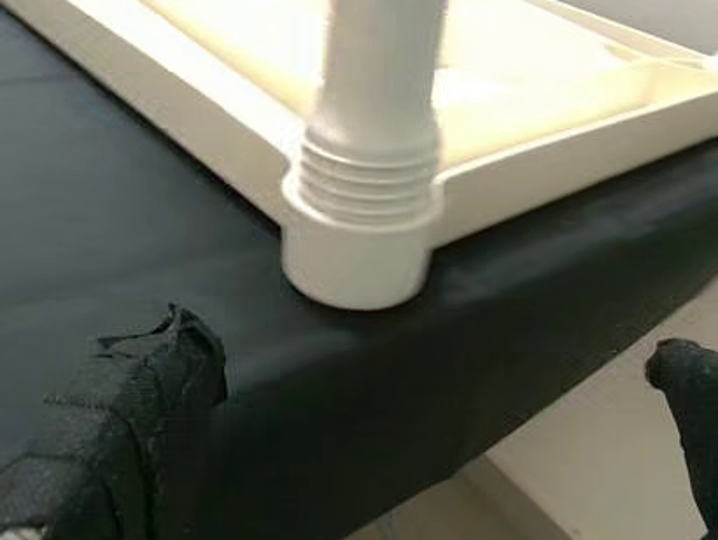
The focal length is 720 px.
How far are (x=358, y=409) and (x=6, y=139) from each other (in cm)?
19.0

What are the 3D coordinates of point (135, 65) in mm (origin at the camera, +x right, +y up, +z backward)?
(-101, 93, -328)

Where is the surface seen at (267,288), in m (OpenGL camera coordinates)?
(-0.029, -0.006, -0.230)

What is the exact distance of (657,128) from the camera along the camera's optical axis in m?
0.353

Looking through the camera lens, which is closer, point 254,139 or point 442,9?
point 442,9

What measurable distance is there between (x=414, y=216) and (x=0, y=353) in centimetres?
12.3

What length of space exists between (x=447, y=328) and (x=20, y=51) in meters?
0.282

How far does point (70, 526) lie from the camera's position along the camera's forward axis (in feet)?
0.206

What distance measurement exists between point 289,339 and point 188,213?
7.9 cm

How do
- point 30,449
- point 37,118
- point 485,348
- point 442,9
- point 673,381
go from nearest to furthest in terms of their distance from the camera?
point 30,449 → point 673,381 → point 442,9 → point 485,348 → point 37,118

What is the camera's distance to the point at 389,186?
0.214 metres

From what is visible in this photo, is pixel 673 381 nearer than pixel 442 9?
Yes

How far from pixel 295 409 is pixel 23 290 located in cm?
9.2

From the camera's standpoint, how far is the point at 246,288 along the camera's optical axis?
0.750 ft

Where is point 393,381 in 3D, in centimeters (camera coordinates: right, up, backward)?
(1.1, -3.6, -22.6)

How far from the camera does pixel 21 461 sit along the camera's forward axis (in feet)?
0.219

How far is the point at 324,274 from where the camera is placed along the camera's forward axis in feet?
0.728

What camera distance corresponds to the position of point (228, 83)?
0.987 feet

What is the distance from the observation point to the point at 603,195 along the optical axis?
12.82 inches

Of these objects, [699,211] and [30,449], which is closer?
[30,449]

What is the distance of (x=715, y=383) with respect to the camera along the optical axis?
0.089 metres

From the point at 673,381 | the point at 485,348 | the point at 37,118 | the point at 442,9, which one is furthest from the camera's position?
the point at 37,118

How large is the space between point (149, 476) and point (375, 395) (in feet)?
0.492
